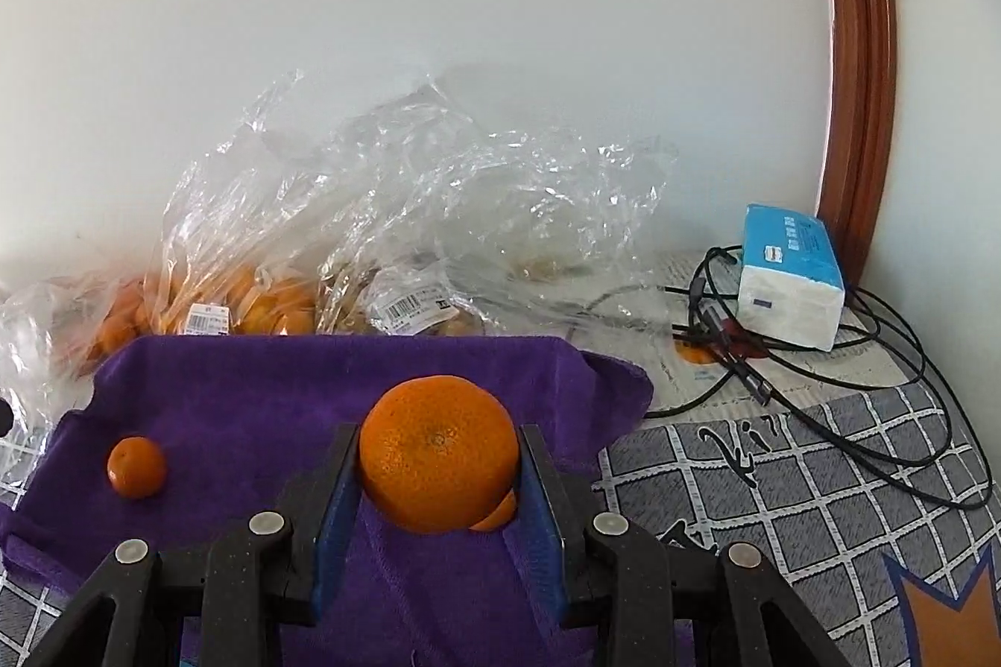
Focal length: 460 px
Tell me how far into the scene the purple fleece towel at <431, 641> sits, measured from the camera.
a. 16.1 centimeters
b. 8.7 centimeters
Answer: a.
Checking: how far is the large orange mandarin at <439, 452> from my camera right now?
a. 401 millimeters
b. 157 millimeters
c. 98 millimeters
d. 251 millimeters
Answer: c.
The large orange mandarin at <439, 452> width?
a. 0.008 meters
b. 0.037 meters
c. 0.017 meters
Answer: b.
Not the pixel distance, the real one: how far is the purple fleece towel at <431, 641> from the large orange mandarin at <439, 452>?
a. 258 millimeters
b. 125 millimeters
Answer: b.
